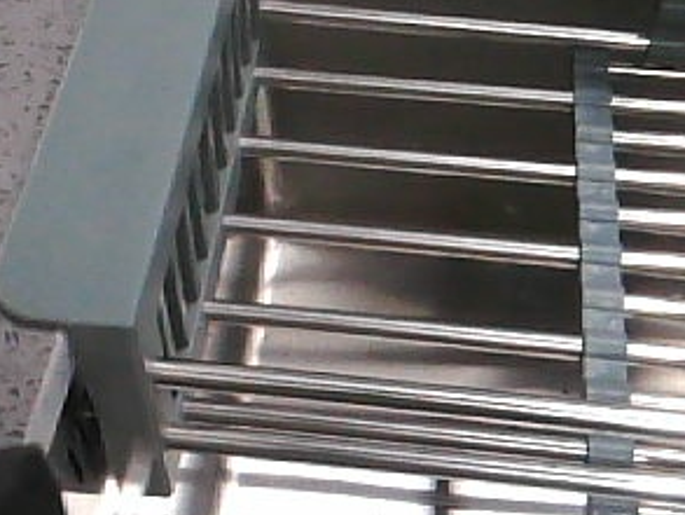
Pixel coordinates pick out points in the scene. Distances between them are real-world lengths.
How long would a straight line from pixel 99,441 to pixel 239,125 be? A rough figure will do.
Approx. 10 centimetres
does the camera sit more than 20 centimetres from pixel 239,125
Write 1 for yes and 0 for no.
1
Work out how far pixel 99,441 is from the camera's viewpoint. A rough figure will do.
Approx. 27 centimetres
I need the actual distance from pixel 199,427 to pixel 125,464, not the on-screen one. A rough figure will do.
Approx. 2 centimetres
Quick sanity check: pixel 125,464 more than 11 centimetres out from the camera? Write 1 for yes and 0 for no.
1
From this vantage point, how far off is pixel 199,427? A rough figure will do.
Approx. 28 centimetres
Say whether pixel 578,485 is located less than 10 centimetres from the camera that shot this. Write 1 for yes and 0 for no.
0
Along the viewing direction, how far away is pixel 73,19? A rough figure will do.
Approx. 32 centimetres
